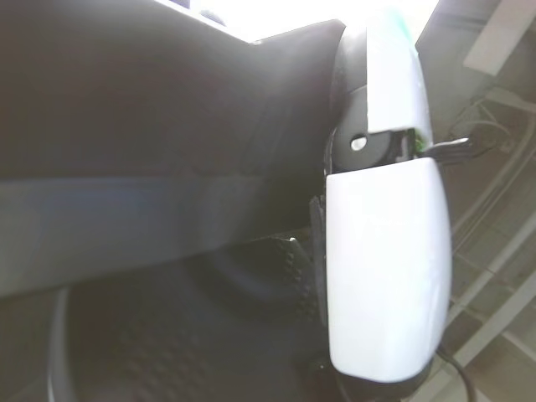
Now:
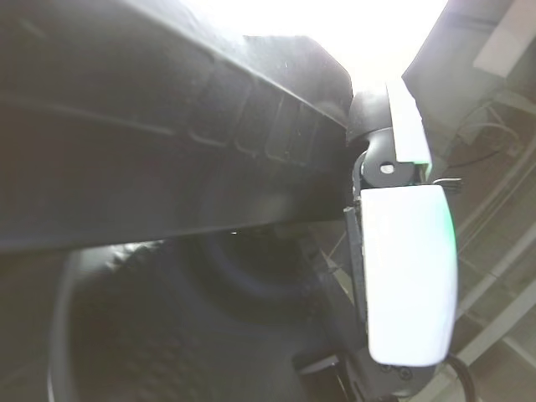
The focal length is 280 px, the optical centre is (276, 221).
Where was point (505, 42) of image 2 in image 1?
[494, 40]
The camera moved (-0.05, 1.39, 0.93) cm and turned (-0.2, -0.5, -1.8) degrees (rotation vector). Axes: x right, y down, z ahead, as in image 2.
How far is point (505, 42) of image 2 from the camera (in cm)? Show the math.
Same point in image 1: (494, 40)
Lens distortion: too large to triangulate
Depth ~ 153.7 cm
